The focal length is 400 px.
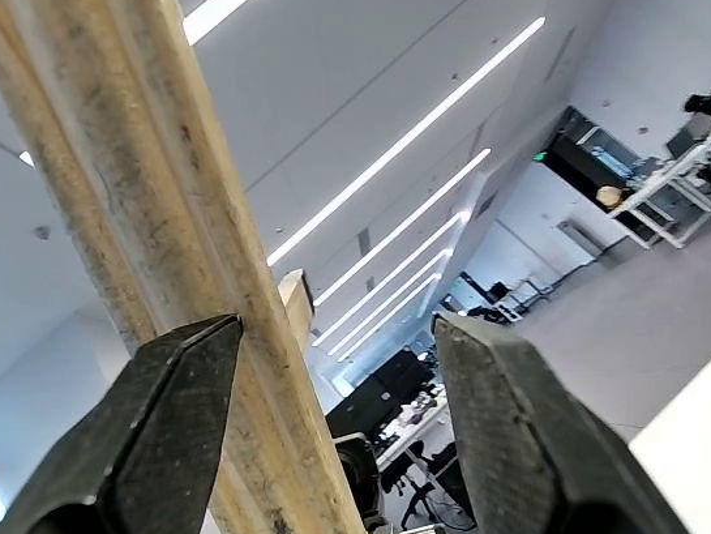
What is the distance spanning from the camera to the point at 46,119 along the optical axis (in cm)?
9.0

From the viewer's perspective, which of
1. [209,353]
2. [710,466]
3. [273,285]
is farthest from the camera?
[710,466]

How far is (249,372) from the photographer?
0.100m

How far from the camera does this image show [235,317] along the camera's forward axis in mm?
84

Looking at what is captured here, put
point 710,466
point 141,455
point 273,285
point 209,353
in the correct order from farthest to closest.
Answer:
1. point 710,466
2. point 273,285
3. point 209,353
4. point 141,455

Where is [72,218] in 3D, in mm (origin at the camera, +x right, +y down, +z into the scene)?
(-67, -11, 93)

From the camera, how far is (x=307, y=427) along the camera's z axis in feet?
0.360

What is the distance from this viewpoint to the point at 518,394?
60mm

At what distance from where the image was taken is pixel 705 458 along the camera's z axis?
0.442 m

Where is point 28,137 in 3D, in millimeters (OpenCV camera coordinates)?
(-75, -30, 90)

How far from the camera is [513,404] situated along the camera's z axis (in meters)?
0.060

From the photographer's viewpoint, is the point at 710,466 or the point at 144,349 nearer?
the point at 144,349

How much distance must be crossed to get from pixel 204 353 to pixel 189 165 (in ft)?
0.151

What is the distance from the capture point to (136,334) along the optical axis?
0.101 meters

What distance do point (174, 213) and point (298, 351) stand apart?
4.7 centimetres

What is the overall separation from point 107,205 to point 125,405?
5.6 centimetres

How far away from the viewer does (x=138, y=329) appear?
0.101m

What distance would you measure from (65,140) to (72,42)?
0.020m

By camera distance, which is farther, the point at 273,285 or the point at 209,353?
the point at 273,285

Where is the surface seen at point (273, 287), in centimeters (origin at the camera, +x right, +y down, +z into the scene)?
(-2.2, 0.6, 10.5)

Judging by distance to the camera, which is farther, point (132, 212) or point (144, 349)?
point (132, 212)
